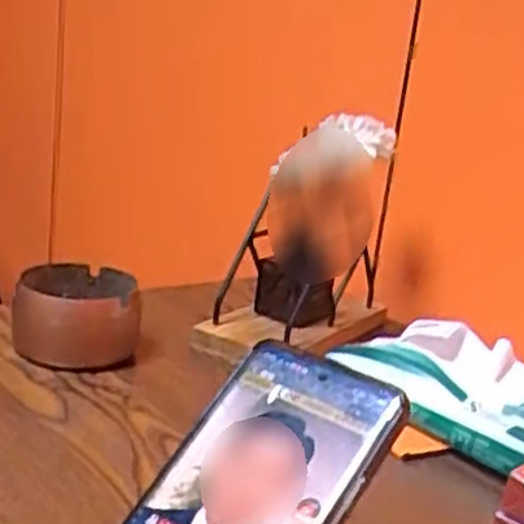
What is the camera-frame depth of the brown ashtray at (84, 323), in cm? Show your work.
Edge pixels: (11, 316), (141, 316)
True size across the line of sight: about 9.0 cm
Size in pixels = 141 - 11 = 130 px
Focal length: about 930 px
Depth = focal length * true size / size in pixels = 930 * 9.0 / 130 = 64.4 cm
